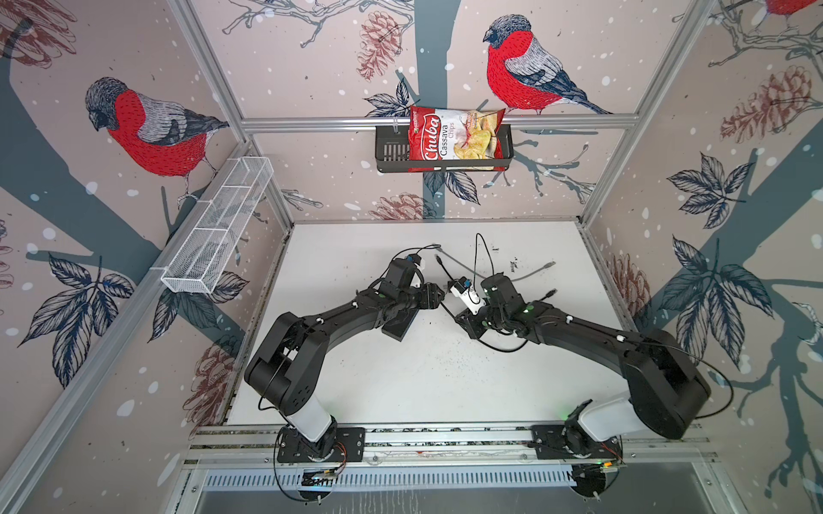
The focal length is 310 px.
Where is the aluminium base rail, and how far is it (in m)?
(494, 444), 0.754 m
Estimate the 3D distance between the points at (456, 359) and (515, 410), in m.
0.195
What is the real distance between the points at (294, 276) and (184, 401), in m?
0.448
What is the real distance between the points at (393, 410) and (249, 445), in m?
0.355
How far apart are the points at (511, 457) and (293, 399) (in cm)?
55.8
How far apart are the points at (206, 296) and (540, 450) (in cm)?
92.2
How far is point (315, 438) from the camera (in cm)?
61.7
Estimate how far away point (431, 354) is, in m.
0.896
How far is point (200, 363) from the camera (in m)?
0.790
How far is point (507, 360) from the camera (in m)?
0.883
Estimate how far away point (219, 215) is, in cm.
82.1
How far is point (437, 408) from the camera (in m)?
0.807
